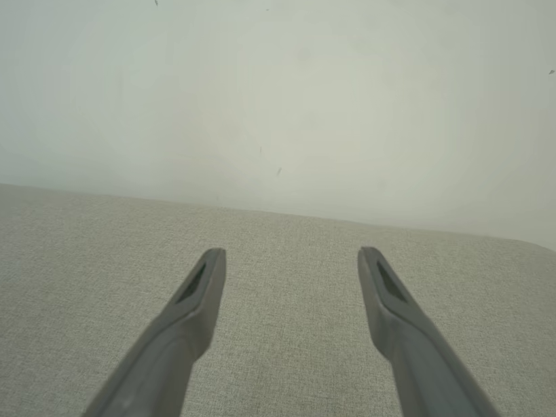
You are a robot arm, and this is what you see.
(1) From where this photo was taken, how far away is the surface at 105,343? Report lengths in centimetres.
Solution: 26.5 centimetres
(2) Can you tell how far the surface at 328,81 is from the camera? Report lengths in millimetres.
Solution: 485 millimetres
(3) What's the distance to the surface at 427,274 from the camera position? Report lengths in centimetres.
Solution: 34.6 centimetres
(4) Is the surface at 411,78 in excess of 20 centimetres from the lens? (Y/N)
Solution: Y
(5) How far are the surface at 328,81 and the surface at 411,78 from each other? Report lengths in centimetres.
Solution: 11.7 centimetres
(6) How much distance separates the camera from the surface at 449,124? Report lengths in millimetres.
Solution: 484 millimetres
